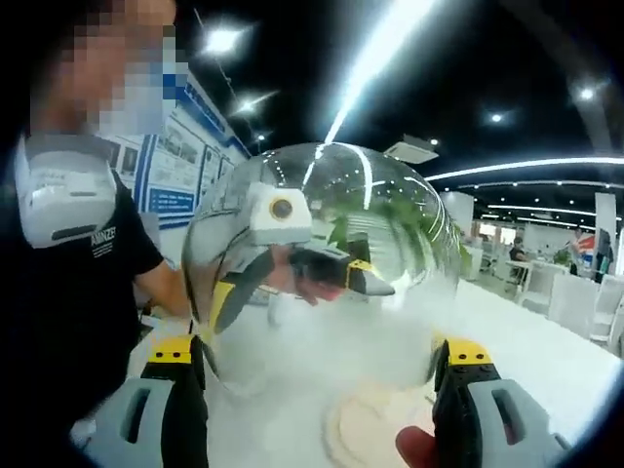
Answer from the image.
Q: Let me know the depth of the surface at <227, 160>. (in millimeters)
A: 3441
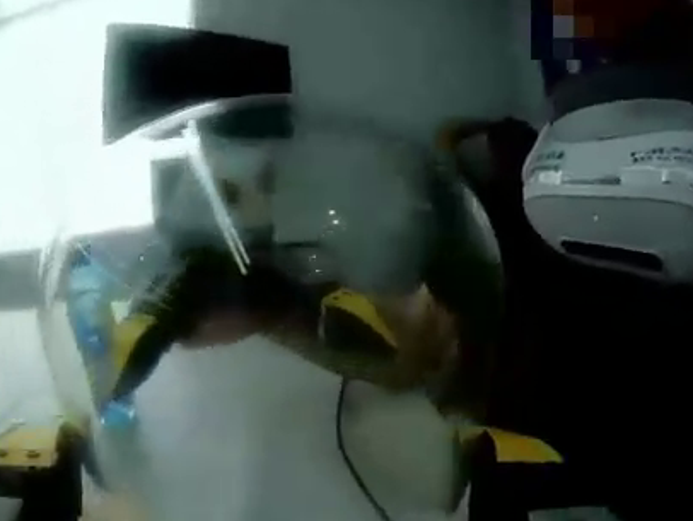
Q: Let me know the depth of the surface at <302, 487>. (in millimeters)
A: 287
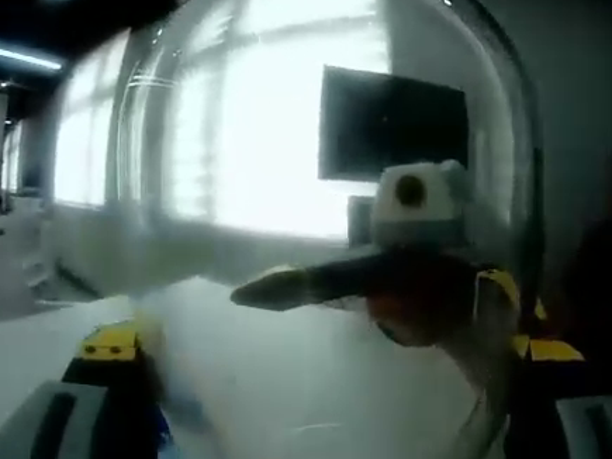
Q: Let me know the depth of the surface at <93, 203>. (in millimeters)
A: 2305
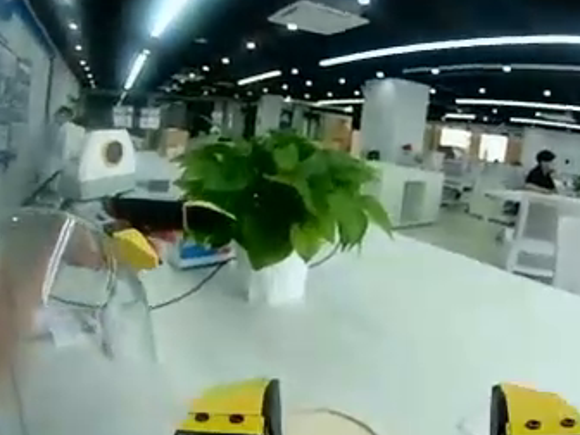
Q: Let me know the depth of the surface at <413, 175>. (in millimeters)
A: 4154
